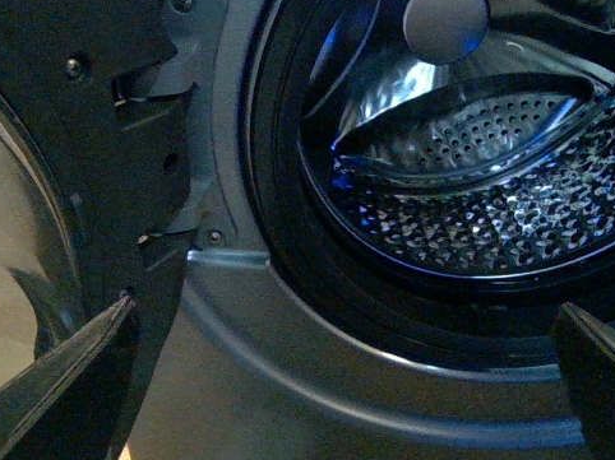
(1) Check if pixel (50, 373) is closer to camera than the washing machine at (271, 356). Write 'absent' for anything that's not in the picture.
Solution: Yes
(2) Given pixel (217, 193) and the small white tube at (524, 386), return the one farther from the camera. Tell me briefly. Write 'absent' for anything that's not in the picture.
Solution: absent
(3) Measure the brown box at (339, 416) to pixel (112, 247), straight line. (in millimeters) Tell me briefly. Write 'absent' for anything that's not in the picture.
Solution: absent
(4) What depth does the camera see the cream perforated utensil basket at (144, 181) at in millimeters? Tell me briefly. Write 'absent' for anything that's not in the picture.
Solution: absent
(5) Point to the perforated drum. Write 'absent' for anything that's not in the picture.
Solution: (525, 190)
